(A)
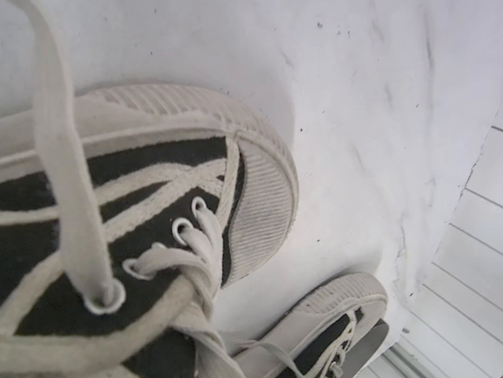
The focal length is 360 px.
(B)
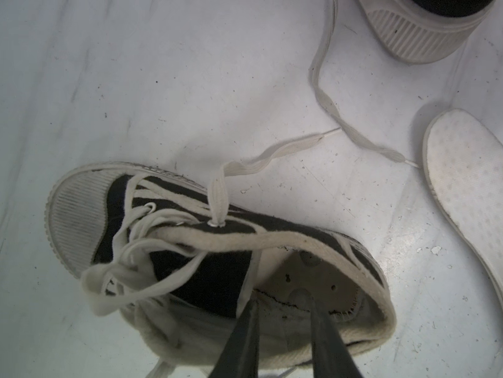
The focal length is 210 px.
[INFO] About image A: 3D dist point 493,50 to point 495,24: 0.03 m
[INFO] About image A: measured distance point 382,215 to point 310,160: 0.15 m
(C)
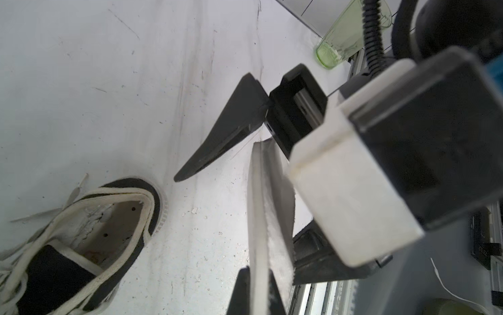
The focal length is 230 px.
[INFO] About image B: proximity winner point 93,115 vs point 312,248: point 312,248
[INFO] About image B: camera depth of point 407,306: 0.16 m
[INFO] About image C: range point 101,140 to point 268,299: 0.30 m
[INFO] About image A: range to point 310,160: 0.24 m
